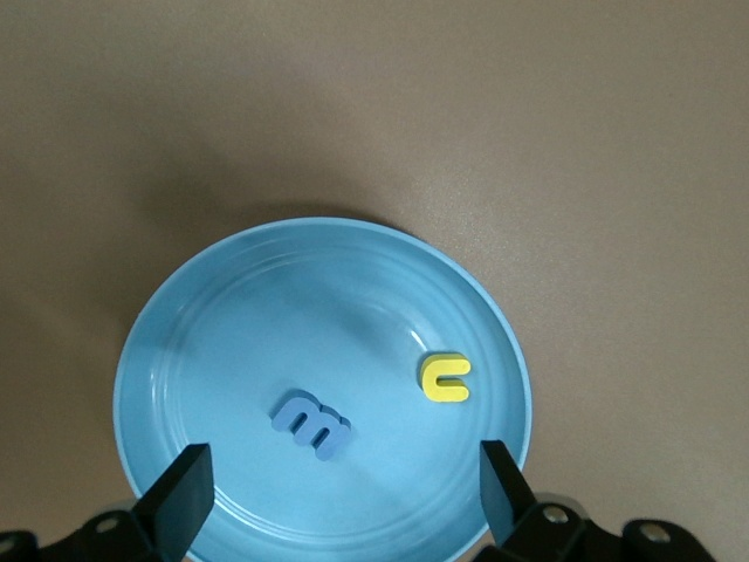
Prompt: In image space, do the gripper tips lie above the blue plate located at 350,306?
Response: no

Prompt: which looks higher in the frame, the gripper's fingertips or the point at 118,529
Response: the gripper's fingertips

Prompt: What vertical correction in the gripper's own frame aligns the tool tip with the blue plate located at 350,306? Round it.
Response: 4 centimeters up

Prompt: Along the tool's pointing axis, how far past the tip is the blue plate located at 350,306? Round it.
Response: roughly 7 centimeters

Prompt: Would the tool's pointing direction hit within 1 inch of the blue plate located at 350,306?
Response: no

